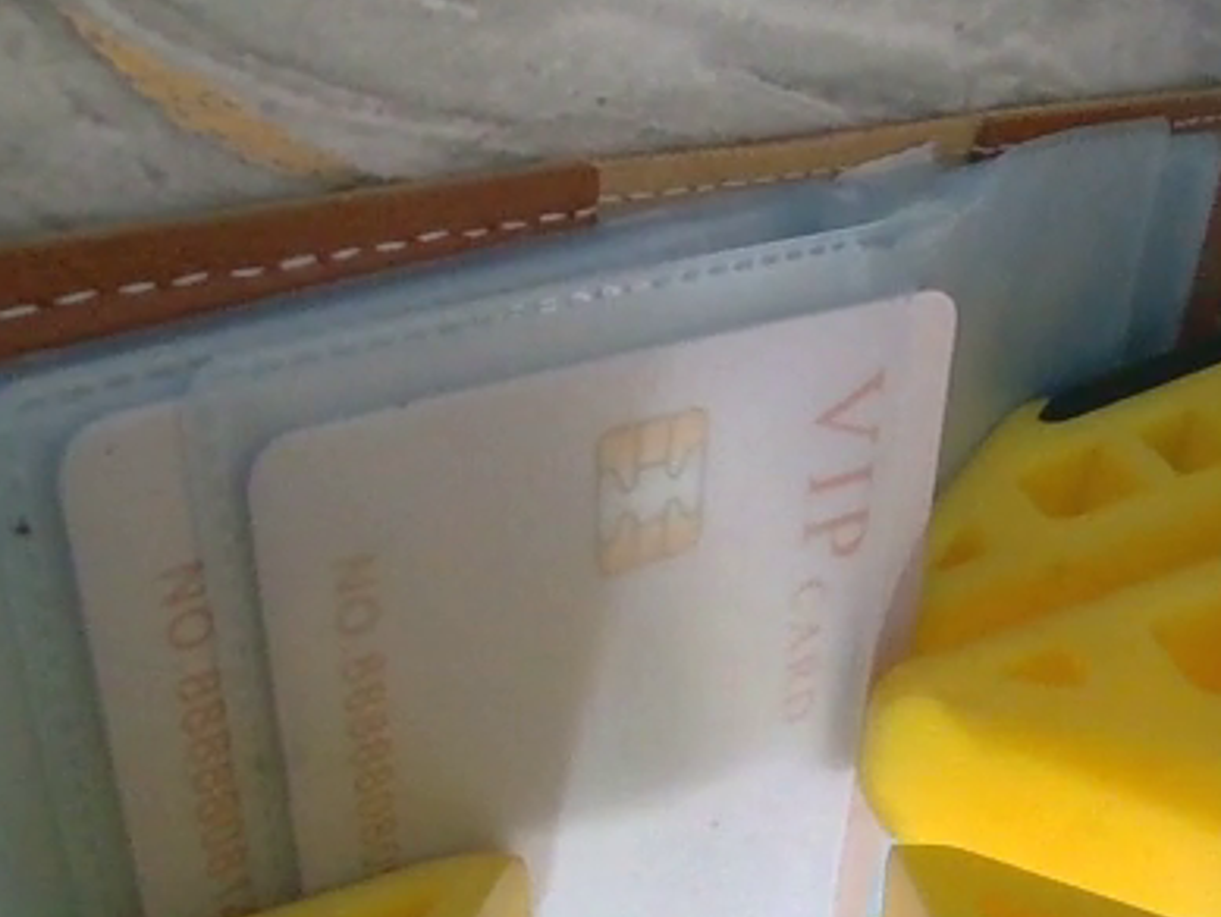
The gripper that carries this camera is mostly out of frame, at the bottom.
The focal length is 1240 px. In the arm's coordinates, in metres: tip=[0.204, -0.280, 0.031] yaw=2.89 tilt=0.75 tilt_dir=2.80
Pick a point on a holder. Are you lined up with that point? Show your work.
Holder: pixel (133, 293)
Going straight down, the gripper lands at: (622, 849)
Error right in the picture ≈ -0.024 m
Error up in the picture ≈ 0.053 m
Picture right, in the arm's axes = (cos(yaw), sin(yaw)) = (cos(2.89), sin(2.89)) = (-0.969, 0.249)
Picture up, in the arm's axes = (-sin(yaw), cos(yaw)) = (-0.249, -0.969)
Move = error right × picture right + error up × picture up = -0.024 × (-0.969, 0.249) + 0.053 × (-0.249, -0.969) = (0.010, -0.057) m
Goal = tip + move = (0.204, -0.280) + (0.010, -0.057) = (0.214, -0.337) m
Length of the move = √(0.010² + (-0.057)²) = 0.058 m
Lined up (within 0.02 m)? 0.058 ≥ 0.02, so no
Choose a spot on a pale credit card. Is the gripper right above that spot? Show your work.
Pale credit card: pixel (604, 639)
Going straight down, the gripper lands at: (622, 849)
Error right in the picture ≈ 0.000 m
Error up in the picture ≈ 0.022 m
Picture right, in the arm's axes = (cos(yaw), sin(yaw)) = (cos(2.89), sin(2.89)) = (-0.969, 0.249)
Picture up, in the arm's axes = (-sin(yaw), cos(yaw)) = (-0.249, -0.969)
Move = error right × picture right + error up × picture up = 0.000 × (-0.969, 0.249) + 0.022 × (-0.249, -0.969) = (-0.005, -0.021) m
Goal = tip + move = (0.204, -0.280) + (-0.005, -0.021) = (0.199, -0.301) m
Length of the move = √((-0.005)² + (-0.021)²) = 0.022 m
Lined up (within 0.02 m)? 0.022 ≥ 0.02, so no
